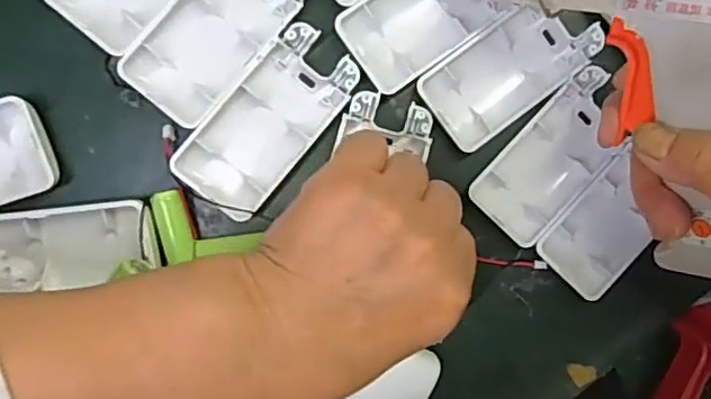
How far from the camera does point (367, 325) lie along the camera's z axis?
0.811ft

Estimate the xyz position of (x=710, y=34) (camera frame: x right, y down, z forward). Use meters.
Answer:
(0.132, -0.062, 0.226)

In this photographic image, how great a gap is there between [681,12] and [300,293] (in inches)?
6.95

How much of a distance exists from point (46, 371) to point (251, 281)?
0.068m

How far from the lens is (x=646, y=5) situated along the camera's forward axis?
23.9 cm

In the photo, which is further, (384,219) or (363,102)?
(363,102)

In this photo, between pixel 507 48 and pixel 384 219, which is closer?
pixel 384 219

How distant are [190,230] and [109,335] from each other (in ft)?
0.349

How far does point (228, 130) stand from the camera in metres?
0.336

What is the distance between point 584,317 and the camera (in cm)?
33.8

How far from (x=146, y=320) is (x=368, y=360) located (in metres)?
0.079

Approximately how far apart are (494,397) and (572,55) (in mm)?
187

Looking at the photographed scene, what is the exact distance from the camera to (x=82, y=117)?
0.344 metres

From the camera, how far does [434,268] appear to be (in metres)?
0.254

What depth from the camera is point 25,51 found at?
0.341 m

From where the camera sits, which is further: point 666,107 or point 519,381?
point 519,381

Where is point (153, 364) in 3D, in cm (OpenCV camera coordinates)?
(-6.6, 5.6, 23.4)

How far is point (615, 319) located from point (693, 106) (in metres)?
0.139

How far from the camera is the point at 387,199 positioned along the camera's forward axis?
25.5 cm

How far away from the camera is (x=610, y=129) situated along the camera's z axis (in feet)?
0.928

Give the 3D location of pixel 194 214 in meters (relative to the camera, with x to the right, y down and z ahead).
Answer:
(-0.077, 0.007, 0.340)
